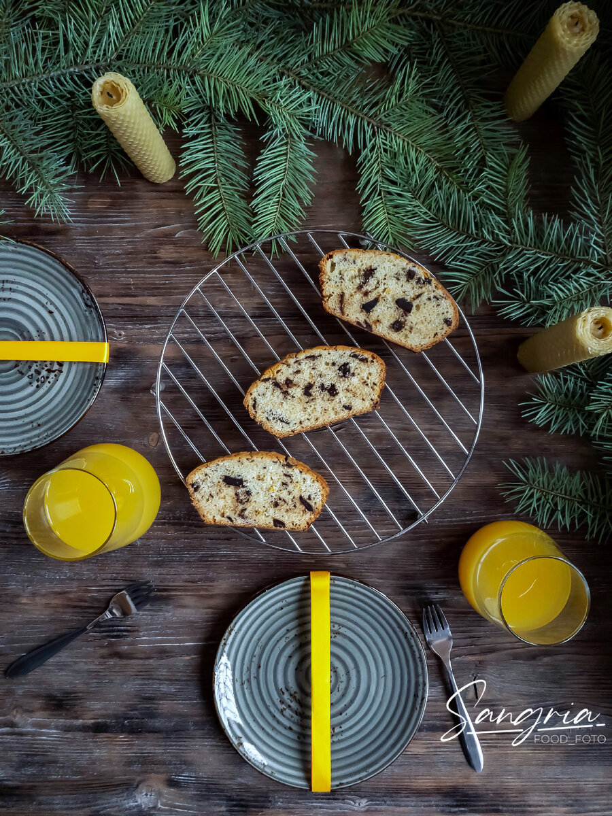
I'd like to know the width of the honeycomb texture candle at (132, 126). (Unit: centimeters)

3.0 centimetres.

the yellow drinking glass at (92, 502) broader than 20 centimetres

No.

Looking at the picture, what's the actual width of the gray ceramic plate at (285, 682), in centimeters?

18.4 centimetres.

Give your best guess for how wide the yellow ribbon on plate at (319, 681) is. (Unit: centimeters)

1.4 centimetres.

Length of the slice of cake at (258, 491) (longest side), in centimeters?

11.8 centimetres.

